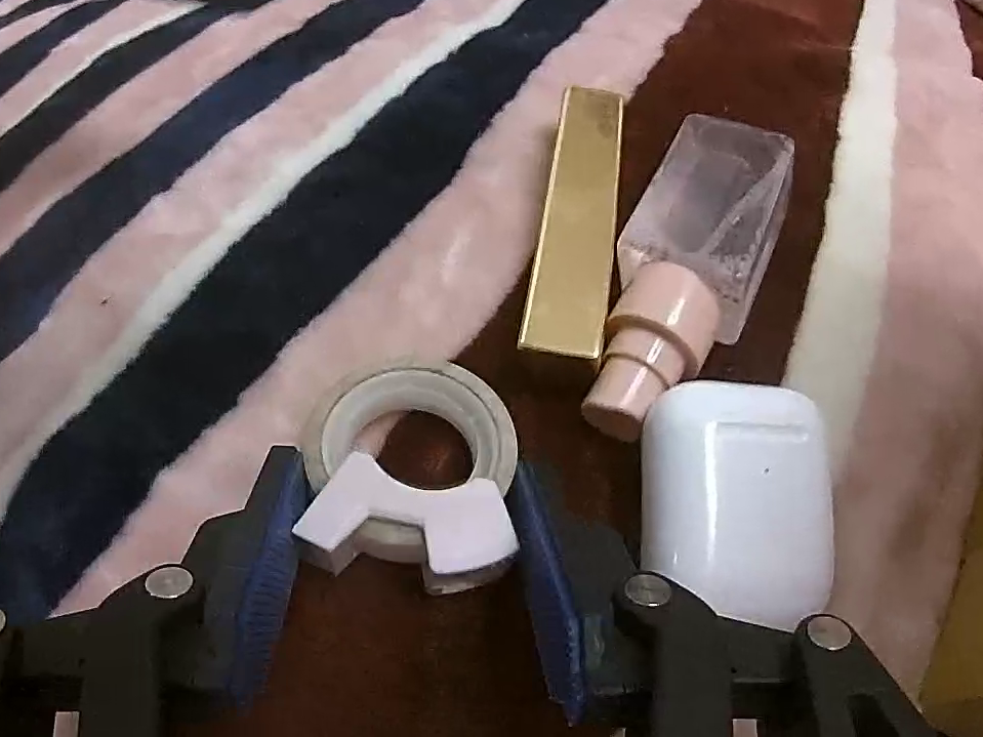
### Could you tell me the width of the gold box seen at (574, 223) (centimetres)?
1.9 centimetres

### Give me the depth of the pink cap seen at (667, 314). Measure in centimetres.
12.6 centimetres

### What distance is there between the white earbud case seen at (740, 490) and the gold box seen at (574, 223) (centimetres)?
7.4 centimetres

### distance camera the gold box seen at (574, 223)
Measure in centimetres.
14.7 centimetres

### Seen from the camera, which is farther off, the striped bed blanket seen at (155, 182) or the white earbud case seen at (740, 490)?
the striped bed blanket

